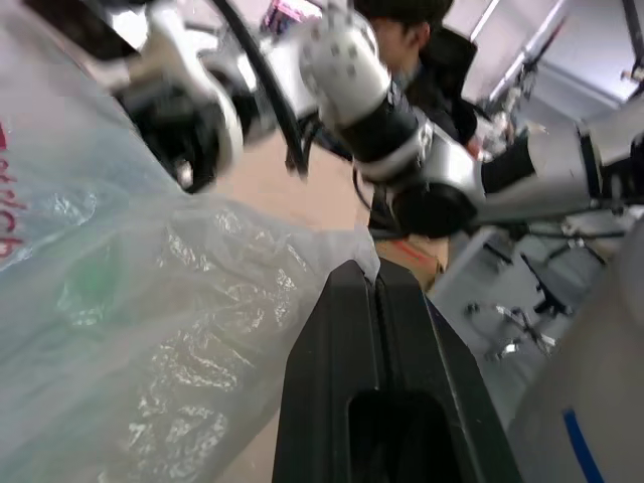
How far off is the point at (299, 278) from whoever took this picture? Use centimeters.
about 9.8 centimeters
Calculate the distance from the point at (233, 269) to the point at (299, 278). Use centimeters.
about 1.8 centimeters
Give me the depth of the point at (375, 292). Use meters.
about 0.078 meters
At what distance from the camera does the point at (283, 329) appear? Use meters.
about 0.093 meters
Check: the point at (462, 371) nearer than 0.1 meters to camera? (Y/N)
Y
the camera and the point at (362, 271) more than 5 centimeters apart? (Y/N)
Y
